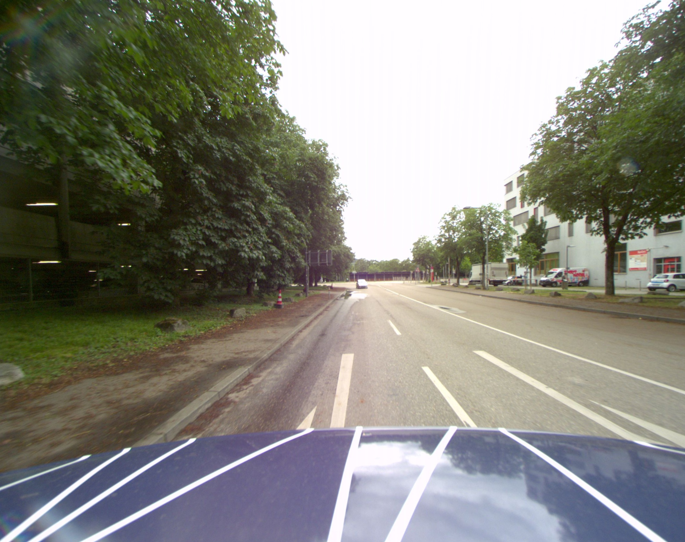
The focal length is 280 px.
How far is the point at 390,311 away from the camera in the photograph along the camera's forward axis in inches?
598

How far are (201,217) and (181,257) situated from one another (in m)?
1.84

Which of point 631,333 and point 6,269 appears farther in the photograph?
point 6,269

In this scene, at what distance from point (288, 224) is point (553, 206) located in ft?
45.3

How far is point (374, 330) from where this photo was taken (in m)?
9.52

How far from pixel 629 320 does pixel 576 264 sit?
3357cm

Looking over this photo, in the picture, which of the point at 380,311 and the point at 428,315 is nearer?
the point at 428,315

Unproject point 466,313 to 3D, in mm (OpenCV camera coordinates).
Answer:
(6184, 2106, 13398)

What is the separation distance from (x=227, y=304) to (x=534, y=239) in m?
41.1

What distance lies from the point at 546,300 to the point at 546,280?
2236cm

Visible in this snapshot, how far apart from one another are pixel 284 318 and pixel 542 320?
1045cm

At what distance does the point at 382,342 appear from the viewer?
780 centimetres

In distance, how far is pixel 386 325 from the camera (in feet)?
34.2

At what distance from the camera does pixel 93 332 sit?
715 cm

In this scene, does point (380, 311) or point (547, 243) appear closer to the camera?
point (380, 311)

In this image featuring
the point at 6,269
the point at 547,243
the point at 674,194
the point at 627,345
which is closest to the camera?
the point at 627,345

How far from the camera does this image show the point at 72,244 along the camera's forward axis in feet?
39.7

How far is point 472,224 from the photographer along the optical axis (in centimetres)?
3059

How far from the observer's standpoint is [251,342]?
736 cm

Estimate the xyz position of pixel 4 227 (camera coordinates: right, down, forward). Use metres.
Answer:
(-11.03, -1.40, 9.97)

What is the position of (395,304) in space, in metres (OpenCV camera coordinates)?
(3.66, 2.33, 18.68)

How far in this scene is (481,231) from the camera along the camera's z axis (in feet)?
103

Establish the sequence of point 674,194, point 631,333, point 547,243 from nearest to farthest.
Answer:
point 631,333 < point 674,194 < point 547,243
